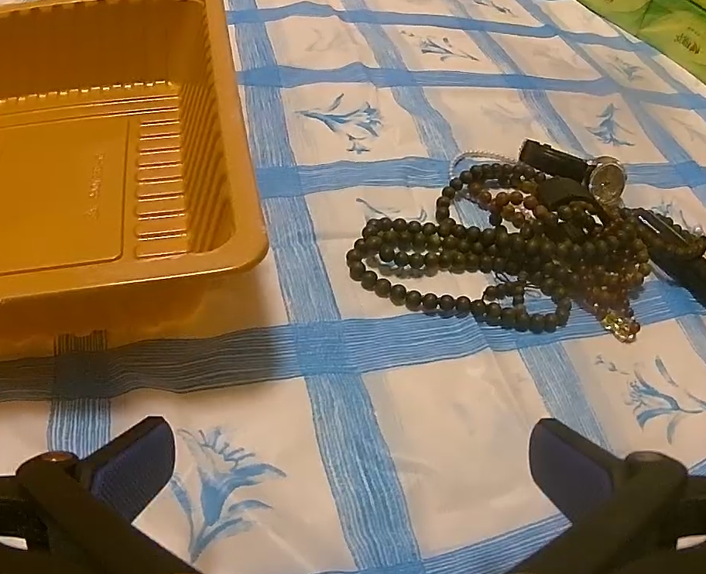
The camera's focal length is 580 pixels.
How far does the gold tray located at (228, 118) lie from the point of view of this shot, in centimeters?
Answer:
25.4cm
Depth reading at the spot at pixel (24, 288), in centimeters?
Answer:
18.1cm
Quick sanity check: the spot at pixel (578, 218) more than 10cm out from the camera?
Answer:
Yes
